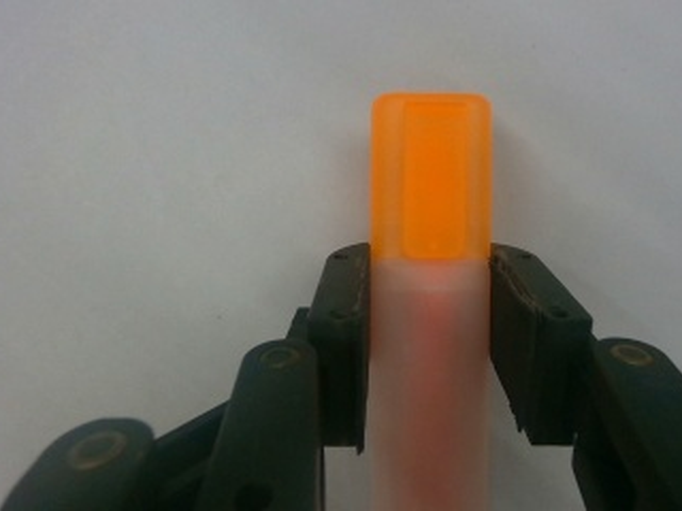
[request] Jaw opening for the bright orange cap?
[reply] ~0.9 inches
